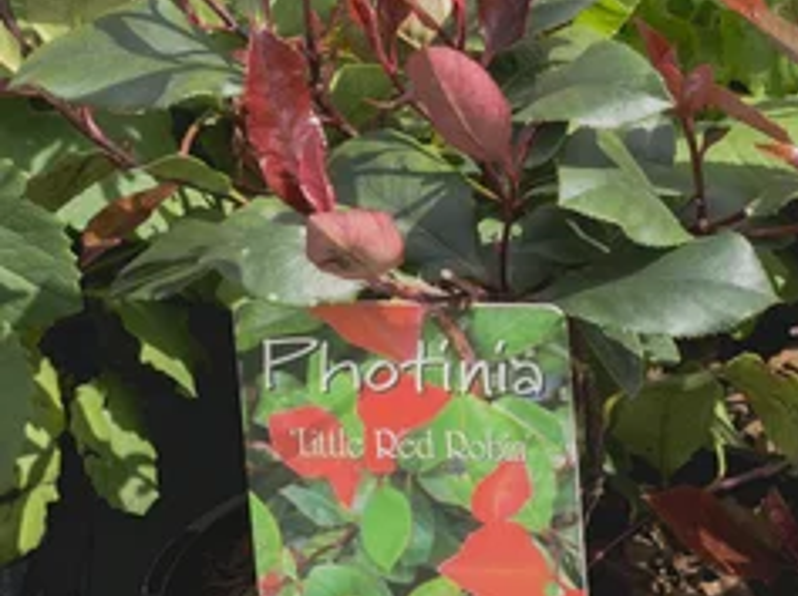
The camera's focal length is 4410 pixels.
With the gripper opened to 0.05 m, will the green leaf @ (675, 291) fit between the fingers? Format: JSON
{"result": true}
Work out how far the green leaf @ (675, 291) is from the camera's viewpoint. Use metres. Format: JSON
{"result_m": 1.147}
